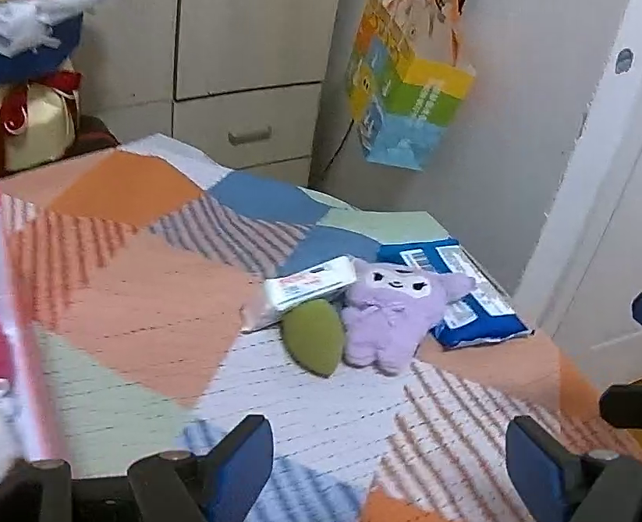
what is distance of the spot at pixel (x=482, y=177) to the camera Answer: 35.4 inches
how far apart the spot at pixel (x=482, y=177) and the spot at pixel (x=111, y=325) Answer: 26.5 inches
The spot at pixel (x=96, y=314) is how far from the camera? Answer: 15.5 inches
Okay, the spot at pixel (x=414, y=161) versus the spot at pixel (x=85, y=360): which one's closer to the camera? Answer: the spot at pixel (x=85, y=360)
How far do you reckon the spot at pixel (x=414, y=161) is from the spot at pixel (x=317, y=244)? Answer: 18.7 inches
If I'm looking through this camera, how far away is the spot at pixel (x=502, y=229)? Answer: 34.6 inches
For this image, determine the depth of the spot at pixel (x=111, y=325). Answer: 15.4 inches
